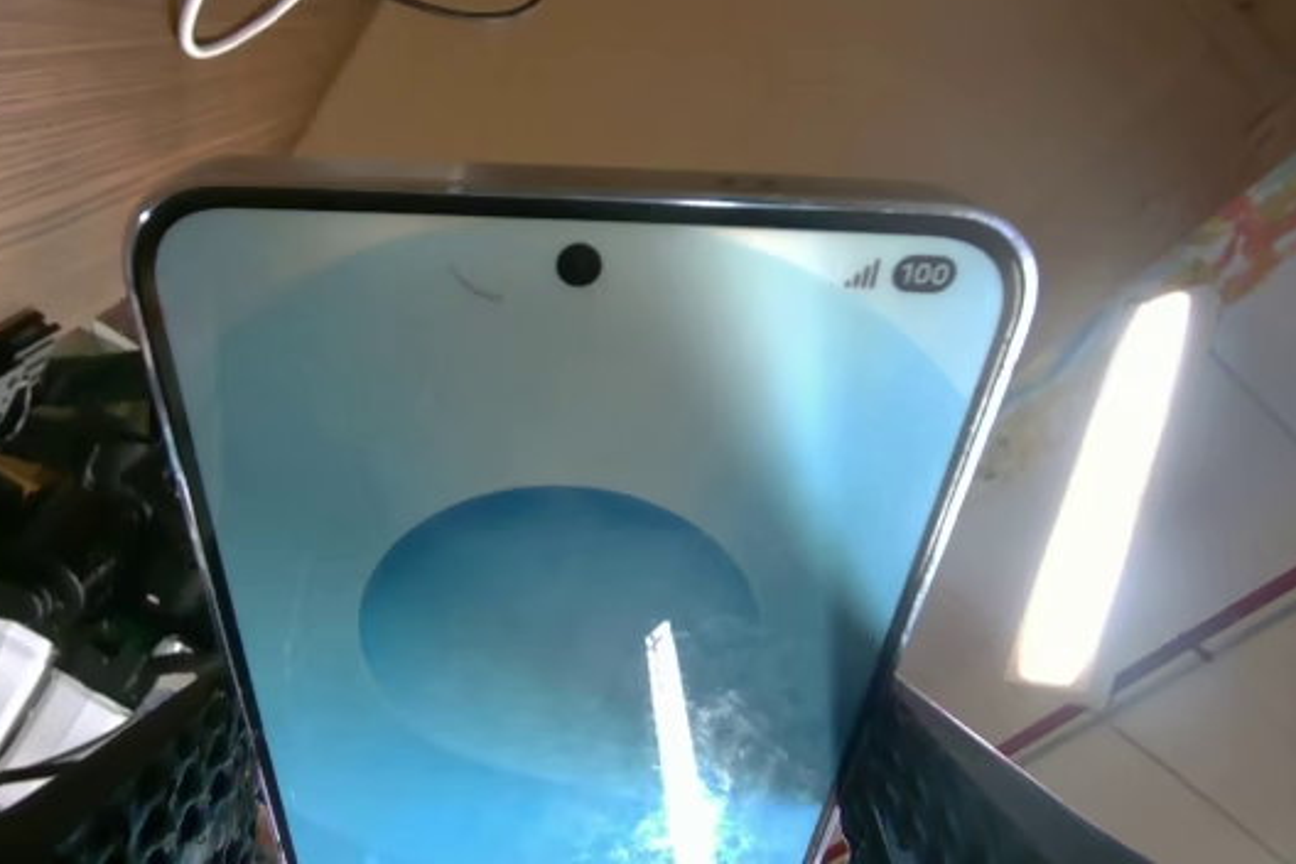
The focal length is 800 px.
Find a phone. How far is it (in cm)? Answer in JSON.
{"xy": [578, 406], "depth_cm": 6.8}
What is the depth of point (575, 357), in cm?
6.6
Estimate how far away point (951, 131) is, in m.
0.77
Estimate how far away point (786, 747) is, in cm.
8.8
